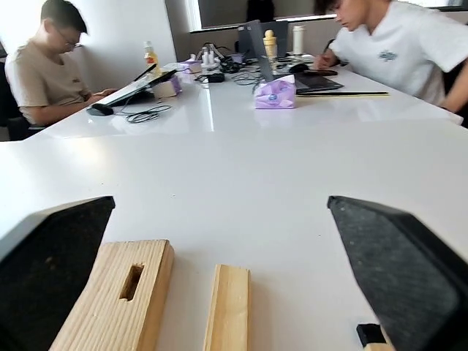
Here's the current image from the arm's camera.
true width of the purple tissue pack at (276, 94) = 0.081 metres
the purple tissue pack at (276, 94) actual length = 0.118 metres
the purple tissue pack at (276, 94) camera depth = 0.651 metres
